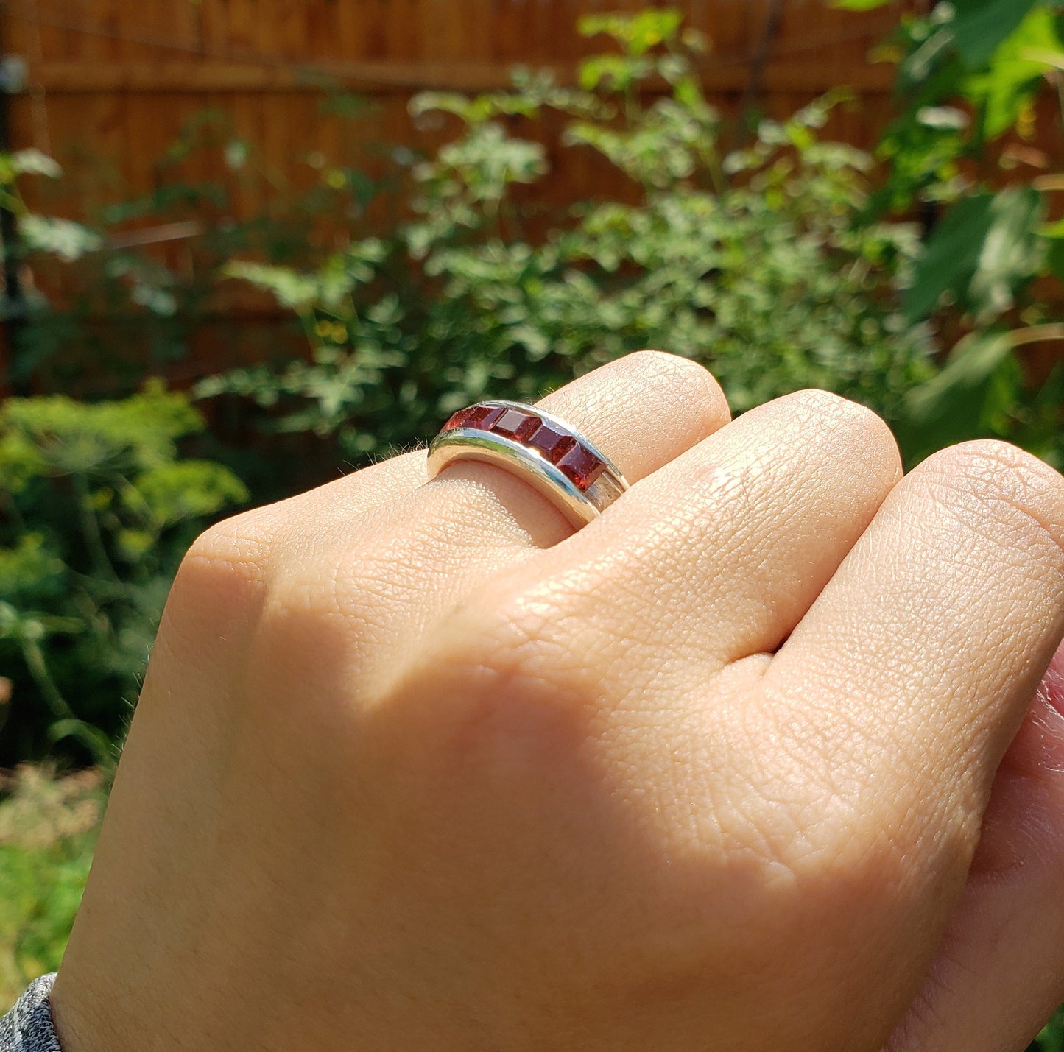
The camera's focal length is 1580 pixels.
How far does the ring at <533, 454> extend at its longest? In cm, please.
The actual length of the ring at <533, 454> is close to 1.9 cm.
